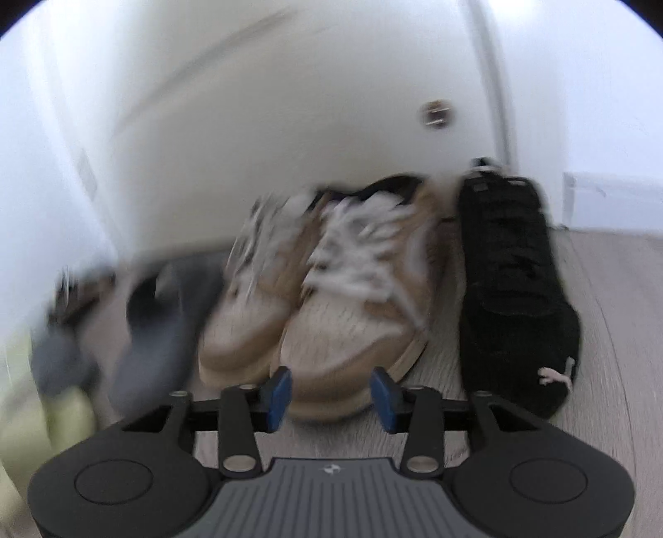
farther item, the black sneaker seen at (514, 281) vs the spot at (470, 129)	spot at (470, 129)
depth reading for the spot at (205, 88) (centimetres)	30.8
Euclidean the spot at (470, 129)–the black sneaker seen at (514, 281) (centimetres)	19.2
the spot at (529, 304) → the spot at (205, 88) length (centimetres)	42.6
